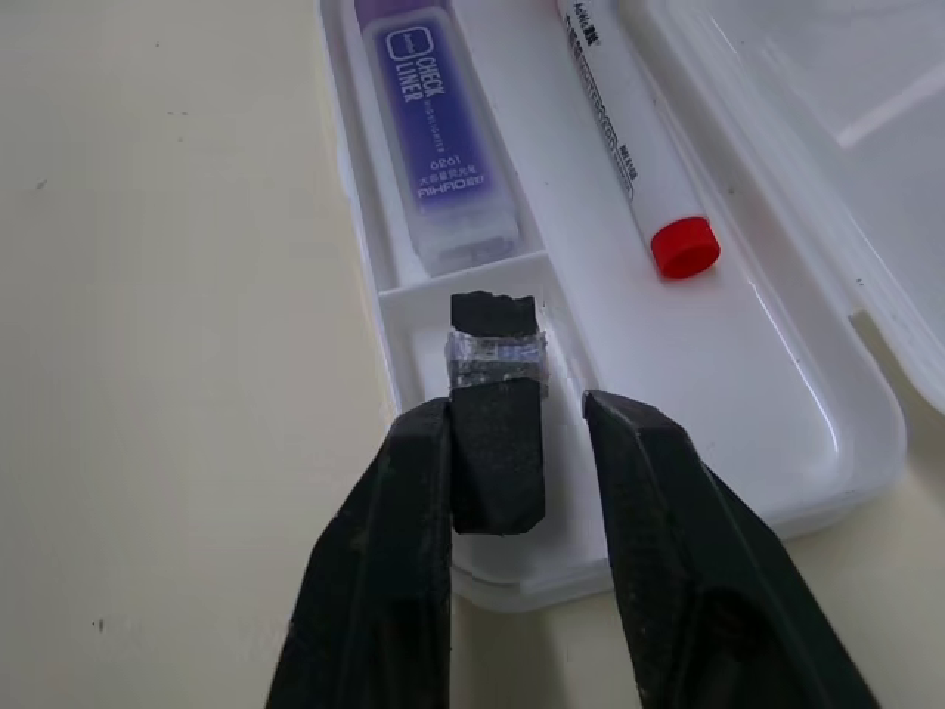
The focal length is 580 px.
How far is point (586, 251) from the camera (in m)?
0.139
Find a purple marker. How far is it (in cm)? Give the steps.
Location: (458, 198)
Endpoints: (388, 140), (487, 115)
Apparent size = √((487 − 388)² + (140 − 115)²) = 102 px
Physical size ≈ 2.6 cm
Distance = focal length × physical size ÷ apparent size = 580 × 2.6 ÷ 102 = 14.8 cm
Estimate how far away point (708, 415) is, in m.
0.121
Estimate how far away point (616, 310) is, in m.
0.132
